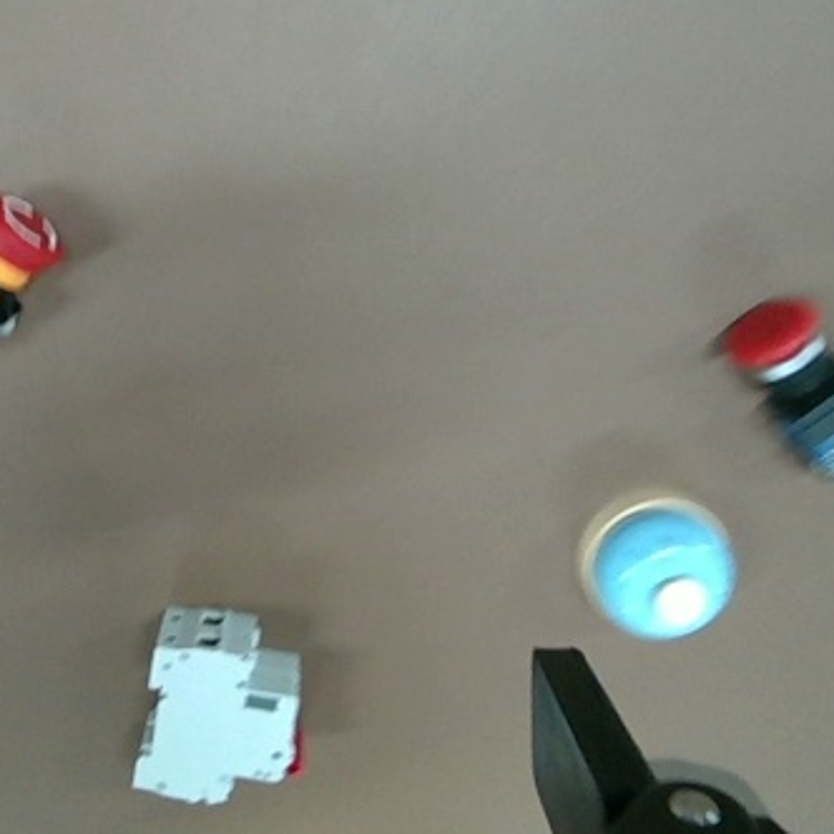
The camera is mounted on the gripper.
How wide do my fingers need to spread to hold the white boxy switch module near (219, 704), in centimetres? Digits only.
6.4
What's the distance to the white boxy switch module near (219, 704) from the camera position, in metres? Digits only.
0.426
